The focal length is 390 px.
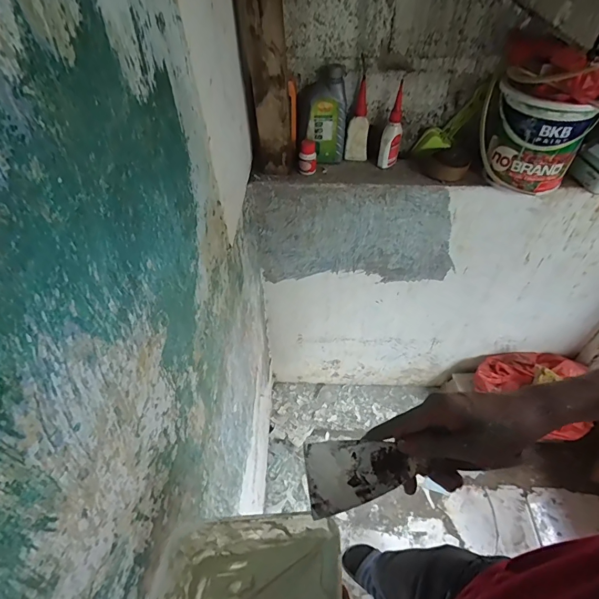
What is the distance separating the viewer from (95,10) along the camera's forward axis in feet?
0.996

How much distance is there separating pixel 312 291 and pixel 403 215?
358mm

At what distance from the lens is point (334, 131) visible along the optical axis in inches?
36.14

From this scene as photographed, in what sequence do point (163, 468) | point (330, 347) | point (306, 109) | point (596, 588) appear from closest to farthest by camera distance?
point (596, 588) → point (163, 468) → point (306, 109) → point (330, 347)

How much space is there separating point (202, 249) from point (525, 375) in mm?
1212

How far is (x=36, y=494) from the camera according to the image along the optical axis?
24.7 cm

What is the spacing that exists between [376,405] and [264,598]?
1.216 m

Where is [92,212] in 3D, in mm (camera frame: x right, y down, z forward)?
(-160, -68, 304)

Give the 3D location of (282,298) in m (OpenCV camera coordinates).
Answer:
(-0.051, -0.004, 1.213)

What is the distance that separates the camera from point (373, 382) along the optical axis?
1.557 m

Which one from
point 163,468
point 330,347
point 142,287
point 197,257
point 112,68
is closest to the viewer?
point 112,68

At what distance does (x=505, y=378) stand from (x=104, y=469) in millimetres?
1330

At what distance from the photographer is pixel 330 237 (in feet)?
3.393

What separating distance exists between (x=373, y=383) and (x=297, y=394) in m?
0.306

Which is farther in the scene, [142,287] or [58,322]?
[142,287]

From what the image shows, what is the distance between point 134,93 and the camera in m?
0.368

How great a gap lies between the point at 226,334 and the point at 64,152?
51.3cm

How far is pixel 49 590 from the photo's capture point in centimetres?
26.0

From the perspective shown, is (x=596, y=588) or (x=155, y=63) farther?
(x=155, y=63)

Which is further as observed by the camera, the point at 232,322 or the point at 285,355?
the point at 285,355

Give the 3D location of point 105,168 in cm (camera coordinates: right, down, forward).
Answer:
(-15.8, -10.6, 32.0)

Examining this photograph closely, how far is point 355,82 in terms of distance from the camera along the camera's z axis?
0.875 meters

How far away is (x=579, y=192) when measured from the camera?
0.920m
